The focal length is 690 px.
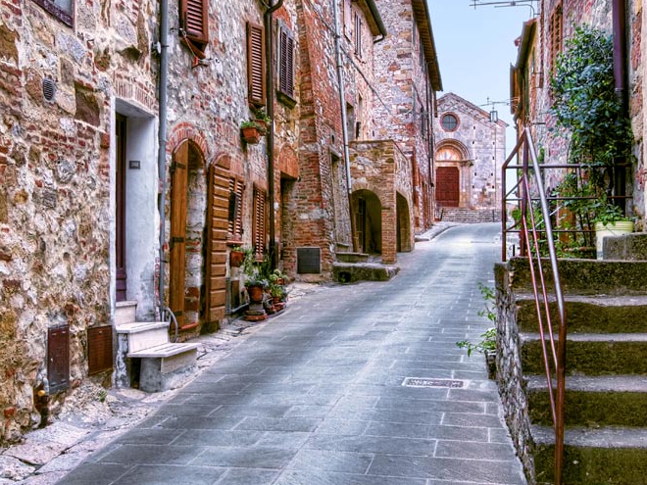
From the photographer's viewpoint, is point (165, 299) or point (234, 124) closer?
point (165, 299)

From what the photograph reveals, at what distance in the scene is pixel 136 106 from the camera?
6626mm

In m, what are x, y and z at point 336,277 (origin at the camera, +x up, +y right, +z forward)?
(-0.73, 0.27, 14.06)

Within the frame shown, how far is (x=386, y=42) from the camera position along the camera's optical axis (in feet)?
81.1

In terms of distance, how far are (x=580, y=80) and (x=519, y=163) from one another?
1.59m

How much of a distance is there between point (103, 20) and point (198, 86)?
2.34 metres

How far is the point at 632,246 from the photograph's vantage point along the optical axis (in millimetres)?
5100

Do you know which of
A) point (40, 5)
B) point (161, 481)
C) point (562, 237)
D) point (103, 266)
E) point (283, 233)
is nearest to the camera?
point (161, 481)

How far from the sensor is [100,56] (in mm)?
5970

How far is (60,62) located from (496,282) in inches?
148

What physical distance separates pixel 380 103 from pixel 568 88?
17.5 metres

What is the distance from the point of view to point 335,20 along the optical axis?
1684 centimetres

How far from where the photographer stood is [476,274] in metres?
14.4

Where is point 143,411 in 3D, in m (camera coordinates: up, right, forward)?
(-1.41, -1.50, 5.70)

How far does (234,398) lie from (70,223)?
1.97 meters

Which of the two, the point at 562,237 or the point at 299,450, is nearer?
the point at 299,450

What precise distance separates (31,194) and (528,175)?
12.3 ft

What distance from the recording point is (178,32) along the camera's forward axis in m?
7.71

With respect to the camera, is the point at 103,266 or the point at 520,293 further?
the point at 103,266

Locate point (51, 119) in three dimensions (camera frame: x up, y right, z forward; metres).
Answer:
(0.92, -2.04, 5.17)

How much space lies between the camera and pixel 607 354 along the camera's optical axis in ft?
13.0

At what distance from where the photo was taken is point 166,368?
639 centimetres

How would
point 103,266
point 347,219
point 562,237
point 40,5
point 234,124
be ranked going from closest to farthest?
point 40,5, point 103,266, point 562,237, point 234,124, point 347,219
